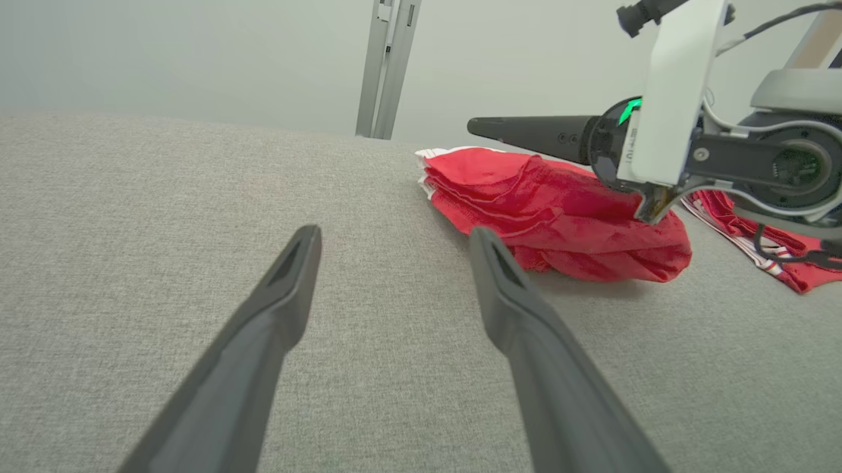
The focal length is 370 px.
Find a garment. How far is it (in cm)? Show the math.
Position in the image: (551, 216)
Endpoints: (430, 194), (688, 241)
Size in the image = √((688 - 430)² + (241 - 194)²) = 262 px
Real size ≈ 19.8 cm
Depth = focal length · real size / size in the image = 370 · 19.8 / 262 = 28.0 cm
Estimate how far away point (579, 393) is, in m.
0.06
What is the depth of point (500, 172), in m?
0.30
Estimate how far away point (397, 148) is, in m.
0.45
